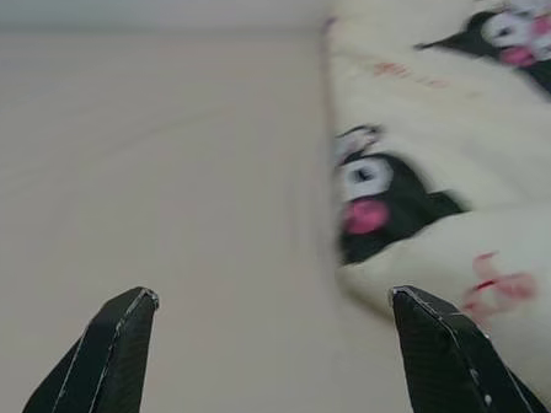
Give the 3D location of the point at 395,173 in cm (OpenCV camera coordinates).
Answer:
(12.9, -3.5, 55.6)

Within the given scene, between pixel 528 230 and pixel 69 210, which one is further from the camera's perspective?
pixel 69 210

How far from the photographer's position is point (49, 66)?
32.66 inches

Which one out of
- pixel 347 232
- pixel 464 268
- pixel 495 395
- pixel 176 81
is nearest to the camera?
pixel 495 395

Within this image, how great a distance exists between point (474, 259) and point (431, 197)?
0.12 m

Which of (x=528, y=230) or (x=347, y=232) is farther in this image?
(x=347, y=232)

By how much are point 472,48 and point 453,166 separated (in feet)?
0.99

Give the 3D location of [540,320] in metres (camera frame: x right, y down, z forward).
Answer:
(0.203, 0.088, 0.396)

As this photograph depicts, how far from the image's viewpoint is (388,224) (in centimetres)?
51.3

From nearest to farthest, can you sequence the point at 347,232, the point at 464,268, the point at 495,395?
the point at 495,395 → the point at 464,268 → the point at 347,232

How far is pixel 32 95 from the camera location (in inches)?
30.88

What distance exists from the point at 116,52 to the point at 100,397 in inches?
34.79

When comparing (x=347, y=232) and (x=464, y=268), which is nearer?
(x=464, y=268)

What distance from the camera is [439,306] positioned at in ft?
0.33

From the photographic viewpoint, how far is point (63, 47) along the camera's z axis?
2.859ft

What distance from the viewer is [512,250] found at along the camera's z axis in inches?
16.54

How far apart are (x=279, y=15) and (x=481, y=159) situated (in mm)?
487

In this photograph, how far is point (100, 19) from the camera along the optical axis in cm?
90.8

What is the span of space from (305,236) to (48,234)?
0.981ft

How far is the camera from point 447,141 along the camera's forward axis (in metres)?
0.61

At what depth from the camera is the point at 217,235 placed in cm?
56.7

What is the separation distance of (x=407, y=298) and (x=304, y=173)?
20.98 inches

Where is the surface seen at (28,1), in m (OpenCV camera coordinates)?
(-0.447, -0.371, 0.883)
